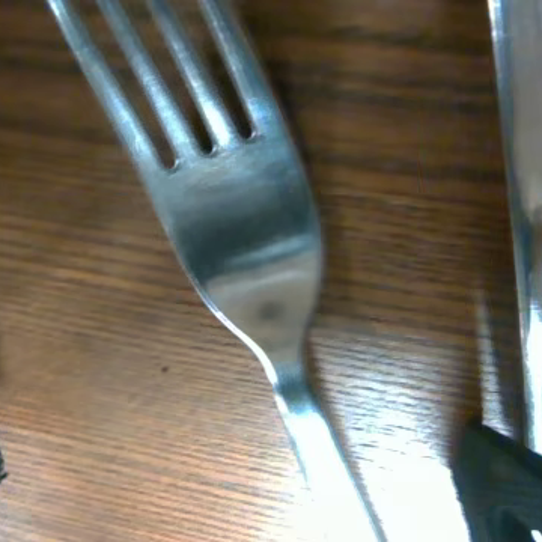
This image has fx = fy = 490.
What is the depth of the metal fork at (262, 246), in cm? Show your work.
Real size ≈ 2.6 cm
Edge pixels: (192, 282), (317, 218)
Apparent size = √((317 - 192)² + (282 - 218)²) = 140 px
Depth = focal length × real size / apparent size = 490 × 2.6 / 140 = 9.1 cm
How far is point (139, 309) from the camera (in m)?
0.099
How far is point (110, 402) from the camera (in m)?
0.109
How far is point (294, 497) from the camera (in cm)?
11.0
